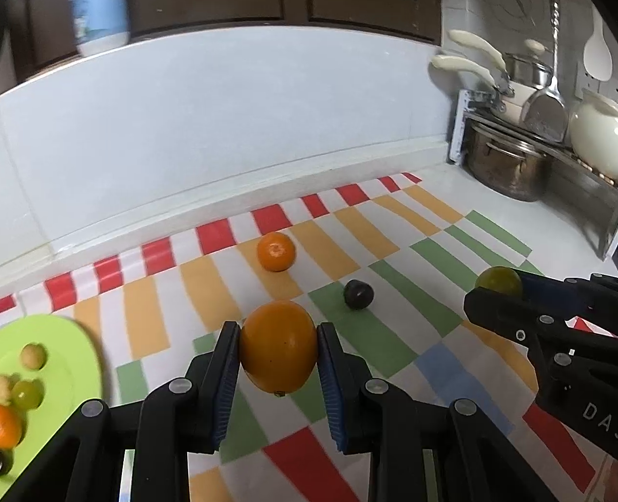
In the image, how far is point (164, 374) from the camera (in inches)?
8.30

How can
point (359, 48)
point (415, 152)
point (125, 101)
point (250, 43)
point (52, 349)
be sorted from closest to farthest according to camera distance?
1. point (52, 349)
2. point (125, 101)
3. point (250, 43)
4. point (359, 48)
5. point (415, 152)

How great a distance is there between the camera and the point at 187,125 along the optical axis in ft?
0.954

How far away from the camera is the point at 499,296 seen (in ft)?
0.395

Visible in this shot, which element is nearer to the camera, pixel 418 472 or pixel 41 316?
pixel 418 472

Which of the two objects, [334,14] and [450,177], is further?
[450,177]

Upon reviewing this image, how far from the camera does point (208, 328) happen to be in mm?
253

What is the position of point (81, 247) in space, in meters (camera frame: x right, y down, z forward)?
(-0.262, -0.005, 0.274)

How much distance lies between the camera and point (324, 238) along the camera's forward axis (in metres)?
0.362

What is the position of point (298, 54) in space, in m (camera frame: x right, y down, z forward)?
(-0.007, -0.242, 0.312)

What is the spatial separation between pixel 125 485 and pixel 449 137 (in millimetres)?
746

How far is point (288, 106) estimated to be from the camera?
1.144ft

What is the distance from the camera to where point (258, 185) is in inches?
14.87

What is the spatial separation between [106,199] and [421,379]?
0.364 meters

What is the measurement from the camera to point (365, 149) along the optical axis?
0.460 meters

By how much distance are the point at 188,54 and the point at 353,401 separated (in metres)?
0.329

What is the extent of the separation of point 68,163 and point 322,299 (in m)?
0.303

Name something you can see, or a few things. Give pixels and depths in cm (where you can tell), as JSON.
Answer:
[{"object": "white jar", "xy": [602, 140]}, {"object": "striped cloth", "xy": [378, 264], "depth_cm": 32.5}, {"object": "small dark fruit", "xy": [358, 294], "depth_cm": 26.3}, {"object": "lime-green plate", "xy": [62, 337], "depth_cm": 20.6}, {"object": "steel pot", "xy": [505, 162], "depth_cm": 45.3}]
